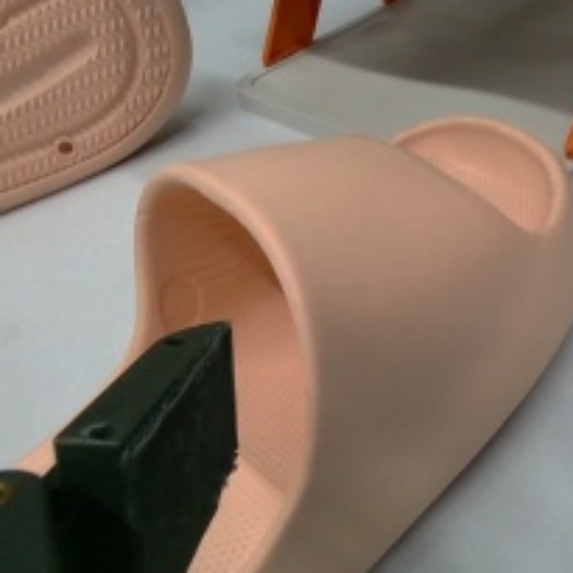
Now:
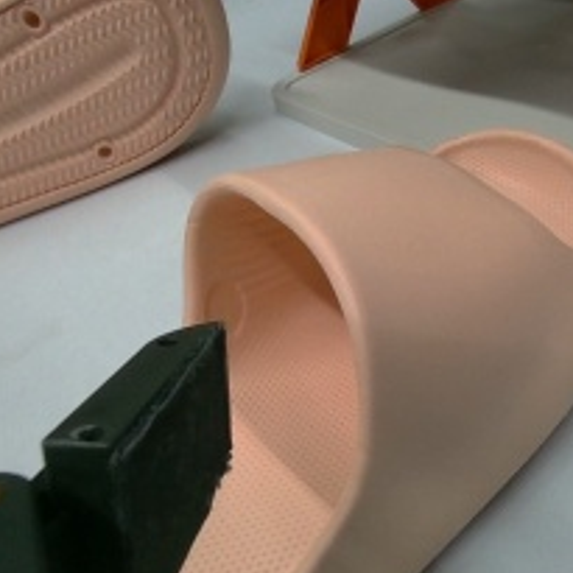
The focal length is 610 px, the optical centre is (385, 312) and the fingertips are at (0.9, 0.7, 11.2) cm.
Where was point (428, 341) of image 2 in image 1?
[376, 326]
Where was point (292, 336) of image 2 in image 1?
[249, 330]
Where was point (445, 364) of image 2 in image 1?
[396, 349]
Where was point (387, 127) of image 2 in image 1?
[350, 119]
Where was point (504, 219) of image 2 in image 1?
[457, 204]
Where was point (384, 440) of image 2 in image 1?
[333, 426]
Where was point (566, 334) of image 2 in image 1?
[522, 315]
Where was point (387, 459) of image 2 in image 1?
[338, 445]
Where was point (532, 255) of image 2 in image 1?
[486, 239]
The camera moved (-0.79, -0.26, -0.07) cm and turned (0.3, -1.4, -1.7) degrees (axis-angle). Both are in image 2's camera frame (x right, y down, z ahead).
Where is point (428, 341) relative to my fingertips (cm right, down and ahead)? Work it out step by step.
In image 1: (376, 326)
Lens distortion: small
Without the rotation = (376, 326) rotated by (-0.3, 1.4, 1.7) degrees = (390, 329)
Shift in x = 390 - 428 = -38 px
Pixels from centre = 390 - 385 = 5 px
Depth = (focal length · move right - pixels from centre · move ahead) / shift = (610 · (-0.79) - 5 · (-0.07)) / (-38) = (-481.9 - (-0.35)) / (-38) = -481.55 / (-38) = 12.7 cm
Right of the camera = (x - centre x) · depth / focal length = (428 - 385) · 12.7 / 610 = 0.9 cm
Down from the camera = (y - centre y) · depth / focal length = (341 - 312) · 12.7 / 610 = 0.6 cm
From the fingertips = (right, down, depth) - fingertips = (0.9, 0.6, 12.7) - (0.9, 0.7, 11.2) = (0.0, -0.1, 1.5) cm
Between the fingers? maybe
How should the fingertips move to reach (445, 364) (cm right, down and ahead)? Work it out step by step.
In image 1: (396, 349)
Lens distortion: small
Without the rotation = (396, 349) rotated by (-0.3, 1.4, 1.7) degrees = (410, 353)
Shift in x = 410 - 445 = -35 px
Pixels from centre = 410 - 385 = 25 px
Depth = (focal length · move right - pixels from centre · move ahead) / shift = (610 · (-0.79) - 25 · (-0.07)) / (-35) = (-481.9 - (-1.75)) / (-35) = -480.15 / (-35) = 13.7 cm
Right of the camera = (x - centre x) · depth / focal length = (445 - 385) · 13.7 / 610 = 1.3 cm
Down from the camera = (y - centre y) · depth / focal length = (364 - 312) · 13.7 / 610 = 1.2 cm
From the fingertips = (right, down, depth) - fingertips = (1.3, 1.2, 13.7) - (0.9, 0.7, 11.2) = (0.4, 0.5, 2.5) cm
Between the fingers? no
